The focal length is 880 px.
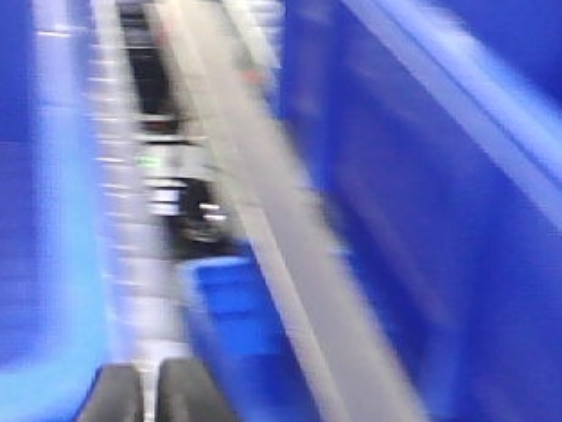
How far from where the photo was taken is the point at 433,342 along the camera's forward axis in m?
0.404

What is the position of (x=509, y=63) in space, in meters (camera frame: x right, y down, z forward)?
(0.165, -0.109, 0.685)

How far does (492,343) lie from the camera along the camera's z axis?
35.4 centimetres

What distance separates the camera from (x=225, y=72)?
67.3 centimetres

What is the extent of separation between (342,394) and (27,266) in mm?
189

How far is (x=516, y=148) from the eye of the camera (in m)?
0.305

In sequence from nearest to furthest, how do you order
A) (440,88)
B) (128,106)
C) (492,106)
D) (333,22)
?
(492,106) < (440,88) < (333,22) < (128,106)

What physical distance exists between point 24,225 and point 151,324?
108 mm

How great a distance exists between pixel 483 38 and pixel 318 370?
0.358 meters

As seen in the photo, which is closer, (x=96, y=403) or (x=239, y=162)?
(x=96, y=403)

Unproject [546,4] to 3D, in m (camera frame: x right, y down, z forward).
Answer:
(0.186, -0.147, 0.667)

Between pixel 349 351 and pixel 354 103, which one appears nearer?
pixel 349 351

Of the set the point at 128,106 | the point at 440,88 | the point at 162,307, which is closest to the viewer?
the point at 440,88

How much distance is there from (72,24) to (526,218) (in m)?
0.203

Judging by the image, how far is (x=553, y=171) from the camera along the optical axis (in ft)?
0.937

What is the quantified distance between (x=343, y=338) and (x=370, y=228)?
0.283 feet

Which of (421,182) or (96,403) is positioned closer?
(96,403)

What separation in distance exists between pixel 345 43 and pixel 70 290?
0.323 m

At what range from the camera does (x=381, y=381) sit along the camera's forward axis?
399 millimetres

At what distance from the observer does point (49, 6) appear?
38.4 cm

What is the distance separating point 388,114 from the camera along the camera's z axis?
45.0 cm

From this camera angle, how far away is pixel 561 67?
697 mm

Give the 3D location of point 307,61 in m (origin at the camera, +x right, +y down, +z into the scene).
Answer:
(0.017, -0.096, 0.578)
